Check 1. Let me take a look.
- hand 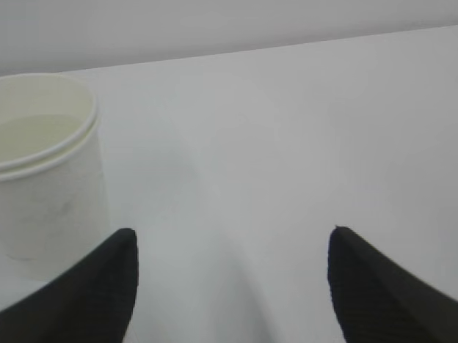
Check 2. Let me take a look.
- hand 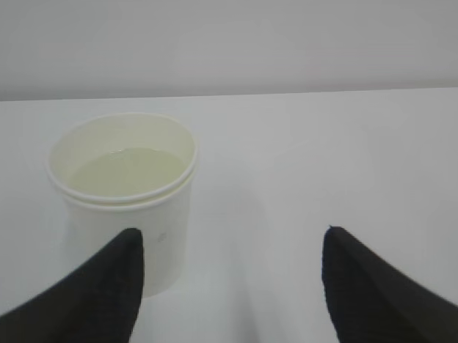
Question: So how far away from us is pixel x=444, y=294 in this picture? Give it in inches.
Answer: 8.8

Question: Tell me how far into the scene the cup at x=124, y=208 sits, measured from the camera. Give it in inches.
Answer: 6.2

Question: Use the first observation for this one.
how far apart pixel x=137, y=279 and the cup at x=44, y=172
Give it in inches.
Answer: 2.3

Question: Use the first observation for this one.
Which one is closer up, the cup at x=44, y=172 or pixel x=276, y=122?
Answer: cup at x=44, y=172

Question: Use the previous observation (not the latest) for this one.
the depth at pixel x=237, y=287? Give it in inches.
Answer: 7.6

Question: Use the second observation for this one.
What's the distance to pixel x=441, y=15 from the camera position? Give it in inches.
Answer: 16.5

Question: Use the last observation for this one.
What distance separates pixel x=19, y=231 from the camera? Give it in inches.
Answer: 9.8

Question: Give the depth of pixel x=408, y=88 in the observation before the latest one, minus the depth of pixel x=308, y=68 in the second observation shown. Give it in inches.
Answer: -3.0

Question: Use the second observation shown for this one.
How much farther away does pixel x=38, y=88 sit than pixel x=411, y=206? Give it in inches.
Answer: 4.8

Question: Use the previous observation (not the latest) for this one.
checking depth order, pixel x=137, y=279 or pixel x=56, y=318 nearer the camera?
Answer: pixel x=56, y=318

